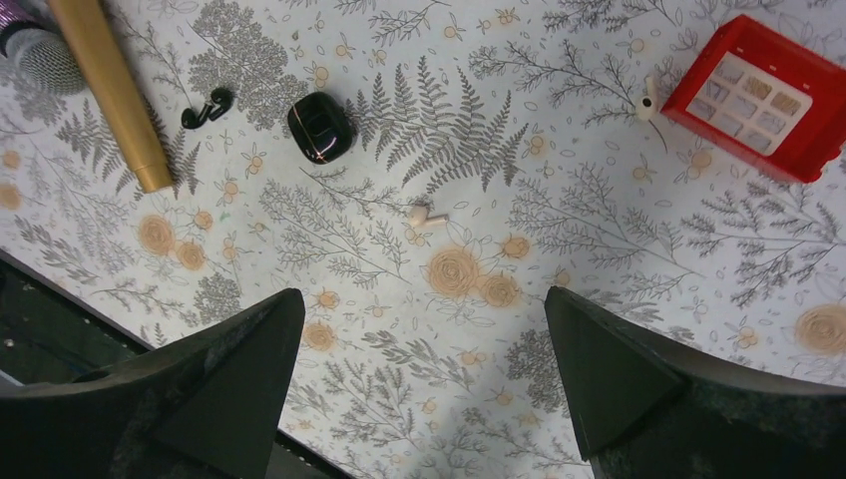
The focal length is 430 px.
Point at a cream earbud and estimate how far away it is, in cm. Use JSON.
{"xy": [647, 104], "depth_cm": 30.4}
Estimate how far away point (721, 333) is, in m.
0.330
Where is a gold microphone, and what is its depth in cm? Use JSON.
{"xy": [92, 29], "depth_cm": 35.2}
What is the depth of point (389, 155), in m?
0.354
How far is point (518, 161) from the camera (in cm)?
33.5
